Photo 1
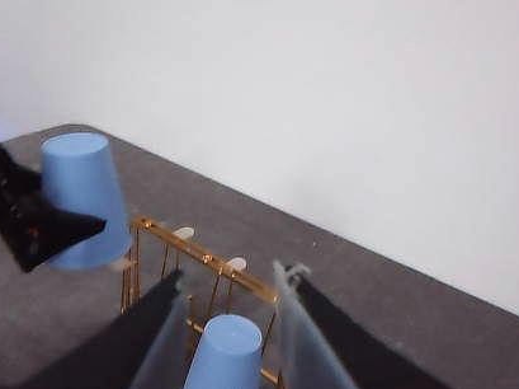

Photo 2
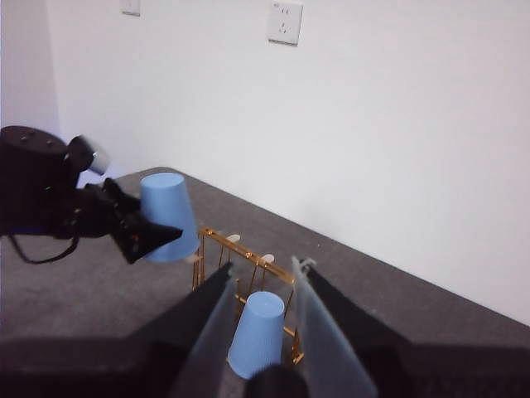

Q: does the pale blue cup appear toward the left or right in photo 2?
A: left
